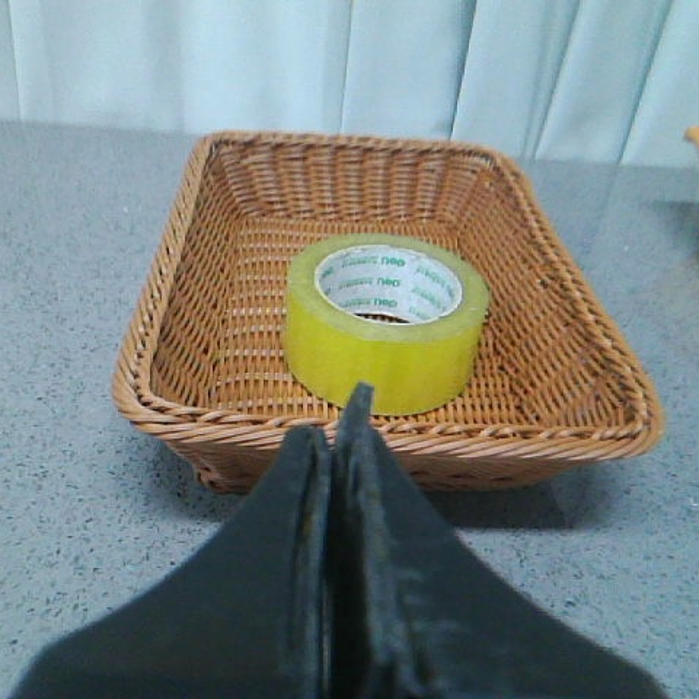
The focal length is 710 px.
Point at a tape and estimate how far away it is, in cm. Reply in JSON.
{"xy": [386, 309], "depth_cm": 44.2}
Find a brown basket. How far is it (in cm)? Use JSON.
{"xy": [558, 396], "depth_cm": 37.4}
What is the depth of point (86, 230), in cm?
54.3
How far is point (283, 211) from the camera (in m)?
0.568
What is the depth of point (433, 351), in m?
0.353
